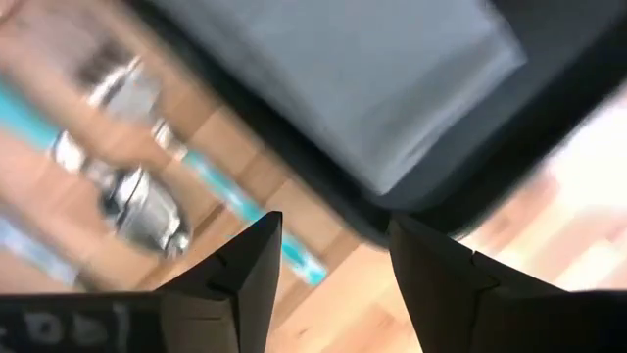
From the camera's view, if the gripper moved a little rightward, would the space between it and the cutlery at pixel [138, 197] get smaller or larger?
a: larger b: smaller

a

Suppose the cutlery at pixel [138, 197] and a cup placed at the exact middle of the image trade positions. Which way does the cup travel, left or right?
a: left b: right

a

